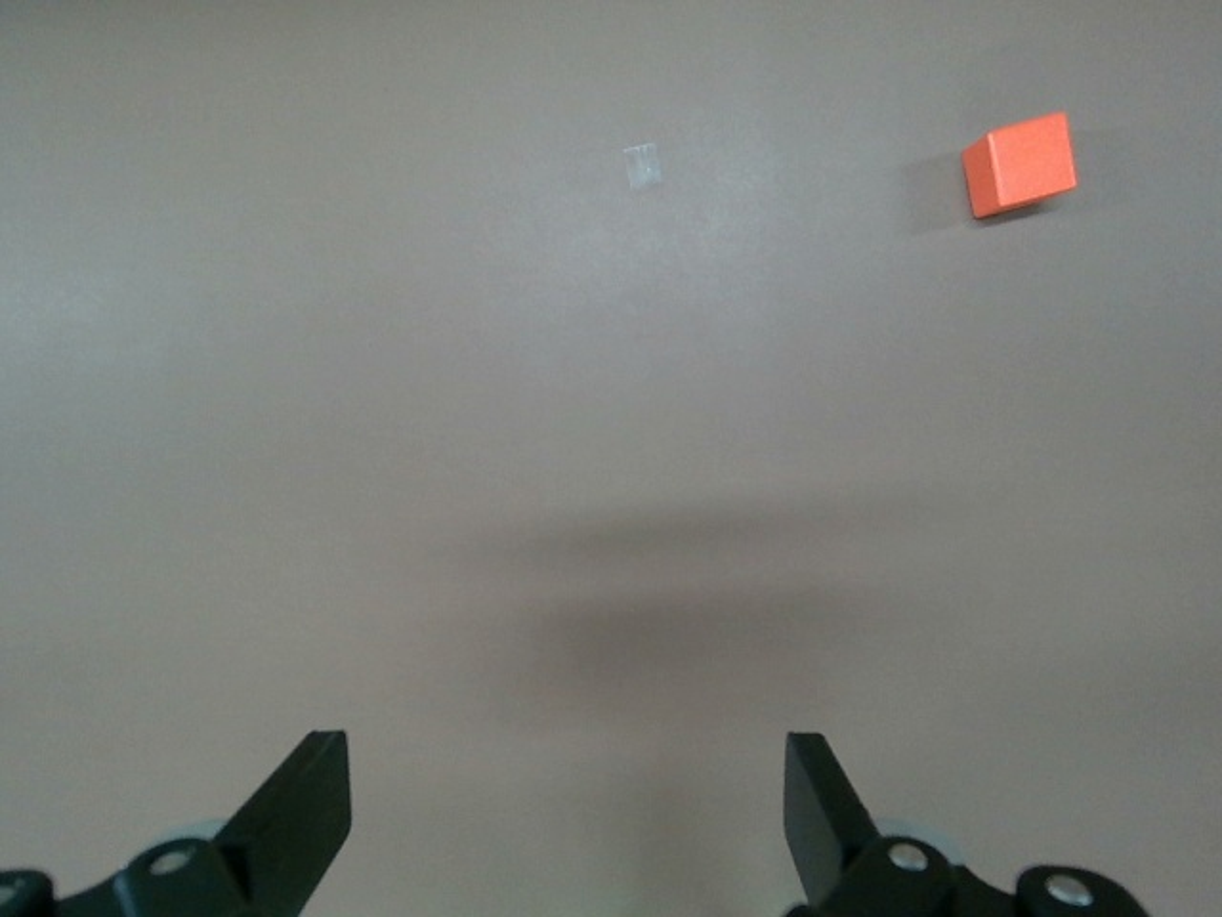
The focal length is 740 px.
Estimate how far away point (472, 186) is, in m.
0.560
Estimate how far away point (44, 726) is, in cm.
67.1
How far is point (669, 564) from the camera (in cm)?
59.2
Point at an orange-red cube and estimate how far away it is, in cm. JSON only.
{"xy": [1020, 163], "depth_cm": 48.1}
